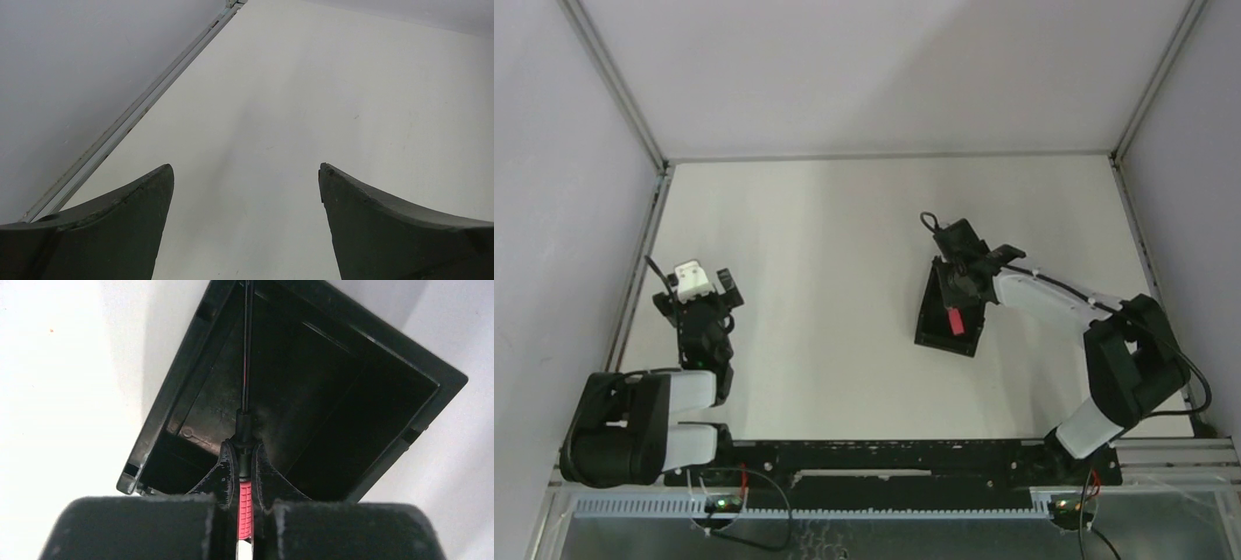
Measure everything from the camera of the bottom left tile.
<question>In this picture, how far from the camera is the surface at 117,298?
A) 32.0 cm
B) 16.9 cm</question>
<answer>B</answer>
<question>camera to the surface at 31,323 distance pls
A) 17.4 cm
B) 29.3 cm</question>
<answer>A</answer>
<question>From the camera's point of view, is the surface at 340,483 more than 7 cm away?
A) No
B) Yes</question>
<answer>B</answer>
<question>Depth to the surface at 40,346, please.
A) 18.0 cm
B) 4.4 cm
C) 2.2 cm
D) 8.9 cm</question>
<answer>A</answer>
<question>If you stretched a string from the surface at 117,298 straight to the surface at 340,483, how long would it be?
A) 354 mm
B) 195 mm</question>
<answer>B</answer>
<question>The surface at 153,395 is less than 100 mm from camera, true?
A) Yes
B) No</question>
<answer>B</answer>
